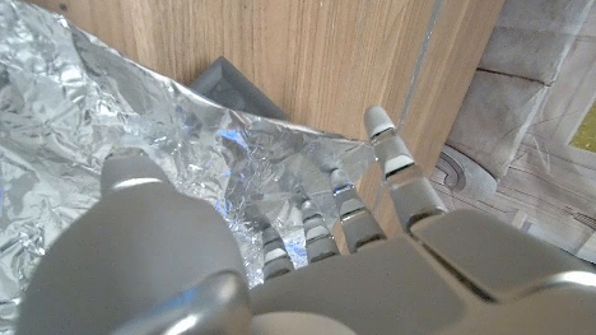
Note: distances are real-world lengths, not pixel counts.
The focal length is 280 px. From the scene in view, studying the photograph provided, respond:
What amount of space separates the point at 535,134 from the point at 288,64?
553mm

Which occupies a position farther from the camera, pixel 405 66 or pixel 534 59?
pixel 534 59

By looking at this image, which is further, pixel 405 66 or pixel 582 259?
pixel 582 259

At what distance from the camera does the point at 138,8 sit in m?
0.152

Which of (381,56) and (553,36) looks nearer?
(381,56)

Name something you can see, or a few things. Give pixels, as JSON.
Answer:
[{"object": "foil", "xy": [40, 142]}]

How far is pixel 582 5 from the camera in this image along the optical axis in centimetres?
47.2

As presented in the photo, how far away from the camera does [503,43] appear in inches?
21.89

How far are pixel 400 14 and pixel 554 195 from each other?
49.5 cm

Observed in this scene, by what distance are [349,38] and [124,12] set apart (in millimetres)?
196

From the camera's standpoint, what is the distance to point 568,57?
0.496 meters

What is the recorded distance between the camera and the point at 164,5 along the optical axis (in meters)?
0.160

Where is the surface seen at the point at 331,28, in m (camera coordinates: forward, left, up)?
(0.260, -0.029, 0.112)

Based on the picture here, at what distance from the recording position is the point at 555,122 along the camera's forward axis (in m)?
0.528

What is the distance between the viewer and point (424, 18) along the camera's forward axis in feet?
1.199

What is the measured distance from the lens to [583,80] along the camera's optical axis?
0.490m

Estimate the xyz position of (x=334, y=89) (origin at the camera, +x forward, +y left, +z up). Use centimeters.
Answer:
(29.9, -3.7, 7.2)

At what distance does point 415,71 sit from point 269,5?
10.79 inches
